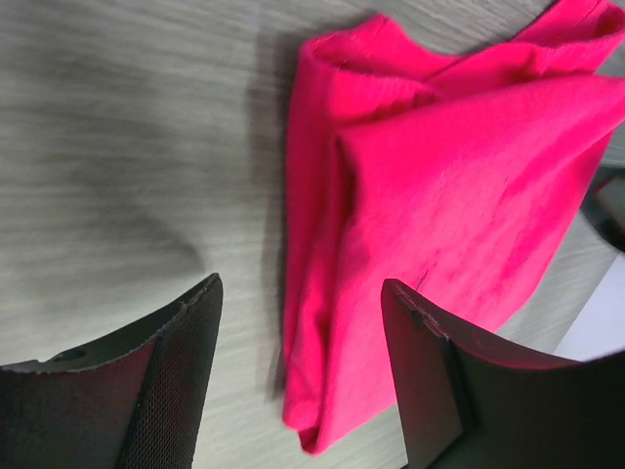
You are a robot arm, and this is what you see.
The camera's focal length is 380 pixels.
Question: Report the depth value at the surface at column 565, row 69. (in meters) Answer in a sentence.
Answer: The distance from the camera to the surface at column 565, row 69 is 0.204 meters.

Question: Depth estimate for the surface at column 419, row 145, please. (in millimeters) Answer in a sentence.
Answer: The surface at column 419, row 145 appears at a camera distance of 145 millimeters.

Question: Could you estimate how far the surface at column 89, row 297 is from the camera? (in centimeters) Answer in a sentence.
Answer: From where the picture was taken, the surface at column 89, row 297 is about 13.3 centimeters away.

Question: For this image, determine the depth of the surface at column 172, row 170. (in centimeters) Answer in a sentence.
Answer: The surface at column 172, row 170 has a depth from the camera of 12.8 centimeters.

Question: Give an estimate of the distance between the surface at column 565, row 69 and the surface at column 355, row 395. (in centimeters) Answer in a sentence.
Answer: Between the surface at column 565, row 69 and the surface at column 355, row 395, the distance is 21.1 centimeters.

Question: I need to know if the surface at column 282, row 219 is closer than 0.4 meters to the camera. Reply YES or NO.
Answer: YES.

